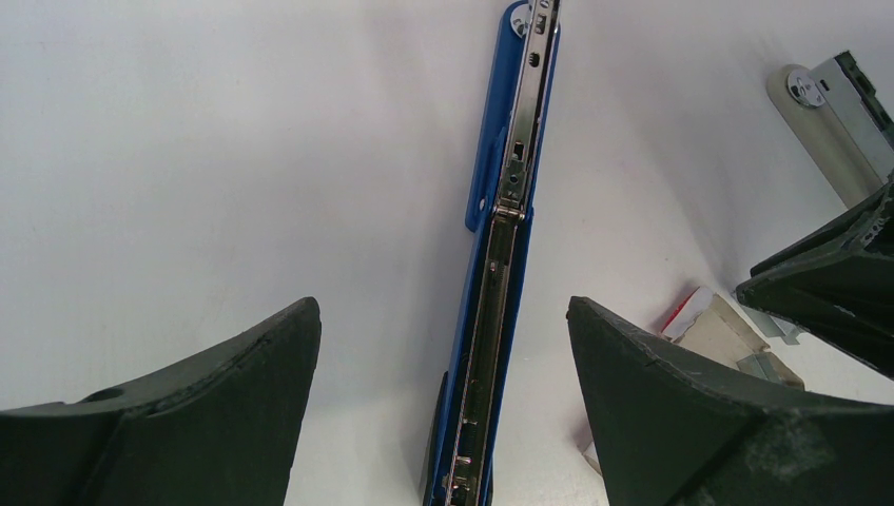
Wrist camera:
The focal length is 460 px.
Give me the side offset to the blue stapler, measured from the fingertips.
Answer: Should be 0.005 m to the right.
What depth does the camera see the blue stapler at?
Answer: It's 0.181 m away.
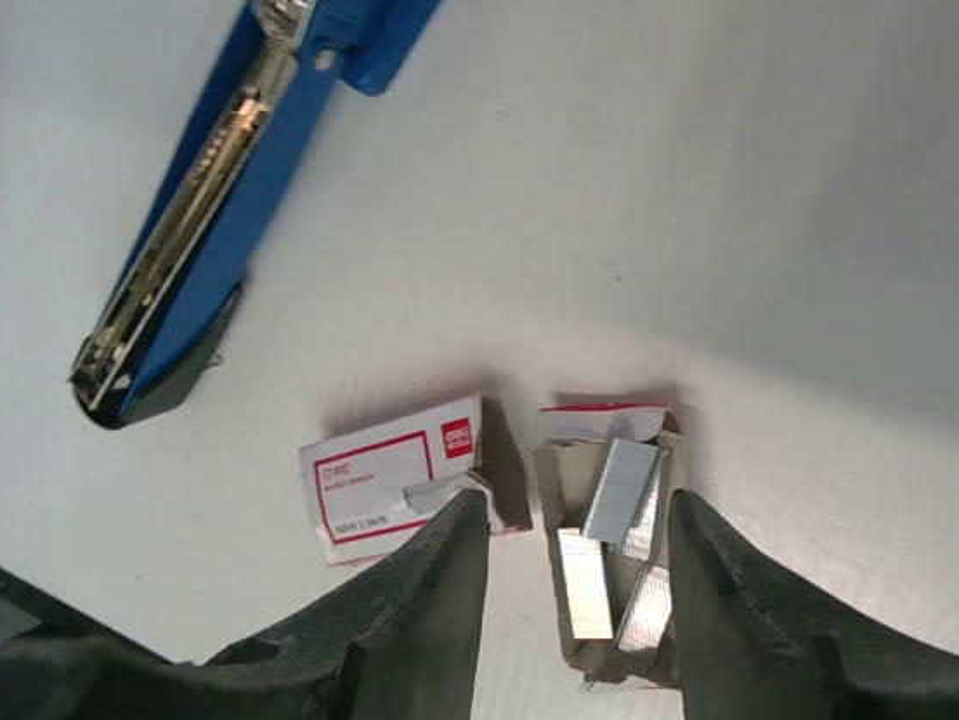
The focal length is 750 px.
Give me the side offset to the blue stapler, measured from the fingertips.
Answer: Should be 0.065 m to the left.
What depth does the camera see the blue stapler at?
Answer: It's 0.179 m away.
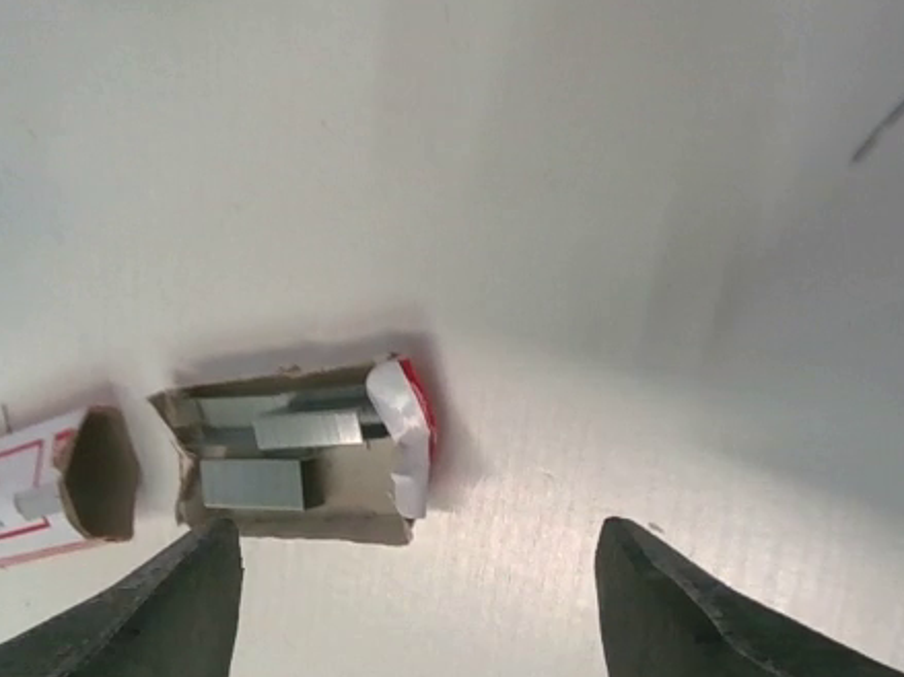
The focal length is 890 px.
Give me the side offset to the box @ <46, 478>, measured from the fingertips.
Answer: Should be 0.103 m to the left.
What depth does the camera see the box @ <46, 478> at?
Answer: It's 0.244 m away.
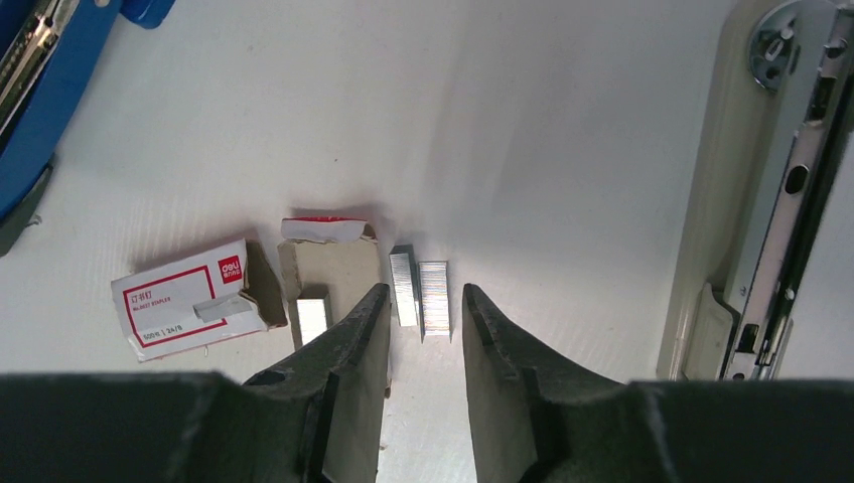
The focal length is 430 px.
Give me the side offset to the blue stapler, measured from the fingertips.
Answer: Should be 0.123 m to the left.
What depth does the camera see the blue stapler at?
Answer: It's 0.143 m away.
